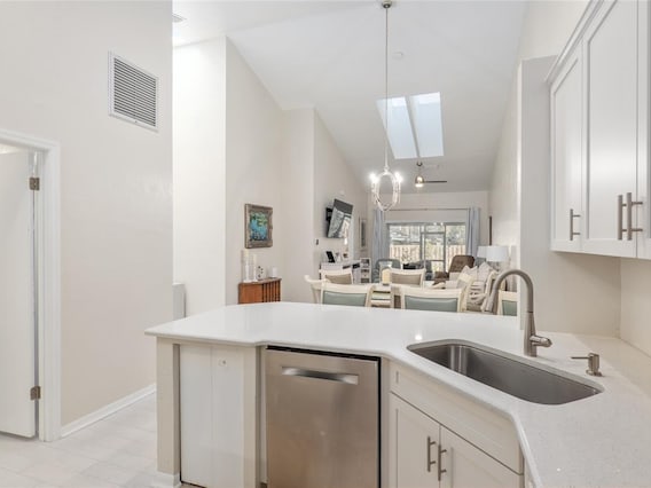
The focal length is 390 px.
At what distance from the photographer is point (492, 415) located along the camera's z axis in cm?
117

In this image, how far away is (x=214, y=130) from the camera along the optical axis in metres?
5.10

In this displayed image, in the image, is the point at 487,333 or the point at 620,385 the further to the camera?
the point at 487,333

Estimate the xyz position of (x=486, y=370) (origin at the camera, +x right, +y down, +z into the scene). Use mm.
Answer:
(745, 586, 1787)

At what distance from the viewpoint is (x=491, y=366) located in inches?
69.1

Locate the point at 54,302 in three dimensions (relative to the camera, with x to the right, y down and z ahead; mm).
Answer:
(-1844, 402, 2646)

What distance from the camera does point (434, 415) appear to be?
55.5 inches

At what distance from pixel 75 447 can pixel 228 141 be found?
3758mm

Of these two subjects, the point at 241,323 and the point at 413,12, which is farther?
the point at 413,12

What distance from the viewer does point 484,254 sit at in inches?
284

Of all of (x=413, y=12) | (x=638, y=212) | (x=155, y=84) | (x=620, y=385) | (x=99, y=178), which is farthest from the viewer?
(x=413, y=12)

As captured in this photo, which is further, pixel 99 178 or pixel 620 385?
pixel 99 178

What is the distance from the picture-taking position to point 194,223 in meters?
5.19

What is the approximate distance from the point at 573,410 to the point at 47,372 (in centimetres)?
304

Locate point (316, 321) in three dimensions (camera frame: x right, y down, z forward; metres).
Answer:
(-0.05, 0.46, 2.29)

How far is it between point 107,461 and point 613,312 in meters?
2.96

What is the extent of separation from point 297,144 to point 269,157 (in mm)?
675

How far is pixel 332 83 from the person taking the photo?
6.17m

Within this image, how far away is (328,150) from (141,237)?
15.8 ft

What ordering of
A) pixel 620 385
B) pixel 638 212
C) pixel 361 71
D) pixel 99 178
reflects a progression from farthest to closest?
pixel 361 71 > pixel 99 178 > pixel 620 385 > pixel 638 212

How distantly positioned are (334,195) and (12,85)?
19.4ft

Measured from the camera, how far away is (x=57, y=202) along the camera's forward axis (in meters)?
2.66

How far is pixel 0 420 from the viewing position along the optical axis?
2.70 meters
